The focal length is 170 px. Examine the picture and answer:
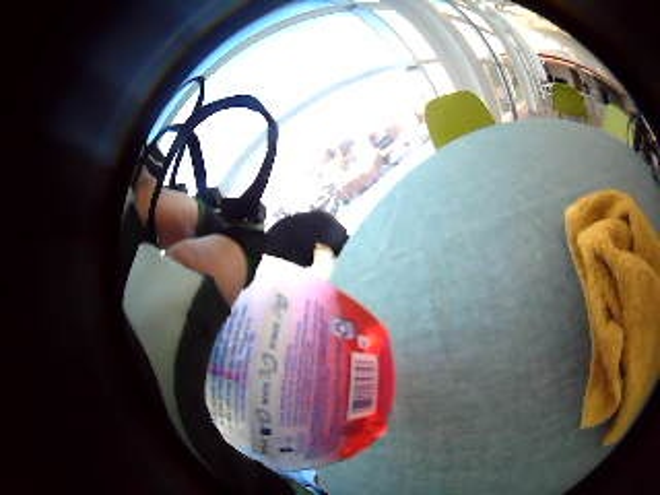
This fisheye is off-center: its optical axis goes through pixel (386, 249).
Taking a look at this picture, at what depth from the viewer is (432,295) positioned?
0.149 metres

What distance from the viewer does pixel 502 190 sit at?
0.518 ft

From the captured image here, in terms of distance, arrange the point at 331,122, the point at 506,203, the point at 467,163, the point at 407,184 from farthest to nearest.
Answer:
1. the point at 331,122
2. the point at 407,184
3. the point at 467,163
4. the point at 506,203

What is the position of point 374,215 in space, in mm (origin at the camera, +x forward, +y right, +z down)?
(321, -24, -65)

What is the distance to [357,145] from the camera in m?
2.664

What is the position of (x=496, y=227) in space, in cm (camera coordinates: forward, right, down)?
(14.2, 10.6, -2.1)

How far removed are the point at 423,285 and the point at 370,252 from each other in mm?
116

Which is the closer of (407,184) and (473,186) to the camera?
(473,186)

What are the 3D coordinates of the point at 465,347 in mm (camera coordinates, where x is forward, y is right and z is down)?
(104, 58, 73)

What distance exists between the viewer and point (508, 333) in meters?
0.090

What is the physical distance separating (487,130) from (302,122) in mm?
3156

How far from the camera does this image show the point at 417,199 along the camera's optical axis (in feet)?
0.846

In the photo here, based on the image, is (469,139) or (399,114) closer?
(469,139)

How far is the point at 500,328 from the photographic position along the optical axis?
95 millimetres

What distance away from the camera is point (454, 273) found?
147mm

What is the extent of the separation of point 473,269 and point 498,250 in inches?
1.12

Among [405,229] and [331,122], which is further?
[331,122]

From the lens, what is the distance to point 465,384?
0.286ft

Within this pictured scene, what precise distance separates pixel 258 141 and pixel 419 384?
3343 mm

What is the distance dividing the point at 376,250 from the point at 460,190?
147mm

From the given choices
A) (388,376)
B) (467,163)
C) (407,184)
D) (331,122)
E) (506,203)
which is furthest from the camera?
(331,122)

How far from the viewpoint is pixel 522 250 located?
11.2cm

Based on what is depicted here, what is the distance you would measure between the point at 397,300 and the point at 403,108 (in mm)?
3404
